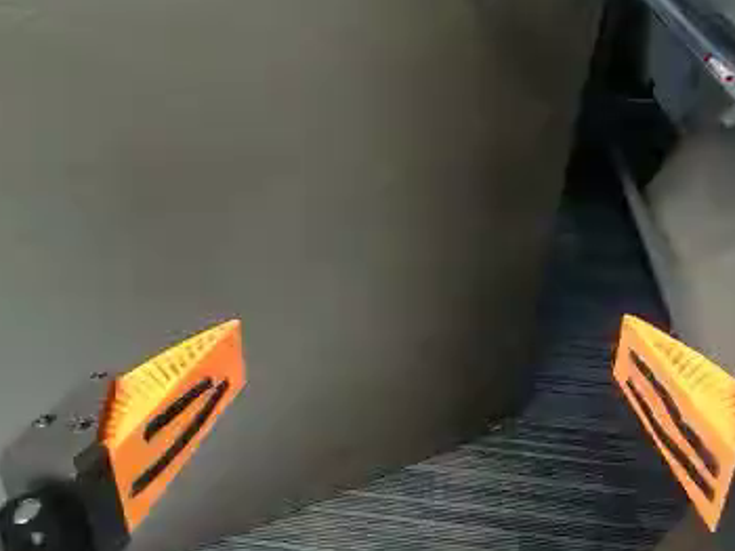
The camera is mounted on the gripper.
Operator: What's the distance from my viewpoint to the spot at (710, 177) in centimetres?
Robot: 120.6
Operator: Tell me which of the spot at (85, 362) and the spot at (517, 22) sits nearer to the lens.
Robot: spot at (517, 22)
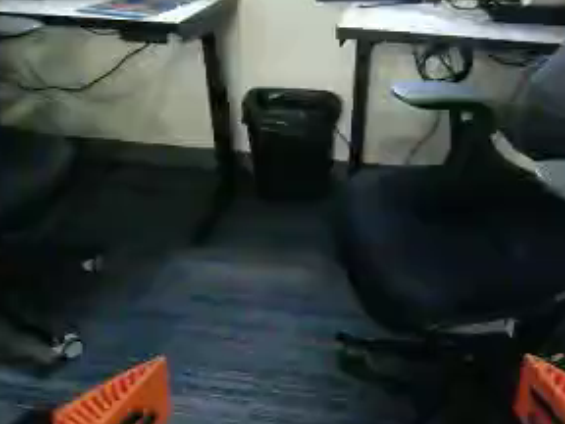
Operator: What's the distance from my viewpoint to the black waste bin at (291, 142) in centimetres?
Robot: 188.7
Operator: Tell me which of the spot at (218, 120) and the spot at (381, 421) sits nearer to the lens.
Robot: spot at (381, 421)
